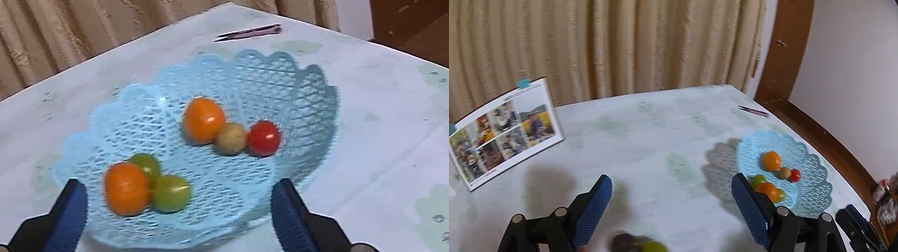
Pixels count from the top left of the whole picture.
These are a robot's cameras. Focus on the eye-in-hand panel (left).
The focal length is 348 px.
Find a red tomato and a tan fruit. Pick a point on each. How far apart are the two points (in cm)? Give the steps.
Red tomato: at (262, 137), depth ≈ 25.3 cm
Tan fruit: at (230, 138), depth ≈ 26.6 cm
Gap in the image plane ≈ 2.3 cm
Depth gap = 26.6 - 25.3 = 1.3 cm
Straight-line distance = √(gap in the image plane² + depth gap²) = √(2.3² + 1.3²) = 2.6 cm
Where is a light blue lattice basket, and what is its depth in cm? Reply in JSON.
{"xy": [298, 88], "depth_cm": 26.2}
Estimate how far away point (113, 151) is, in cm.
29.8
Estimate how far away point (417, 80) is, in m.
0.268
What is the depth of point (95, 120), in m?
0.305
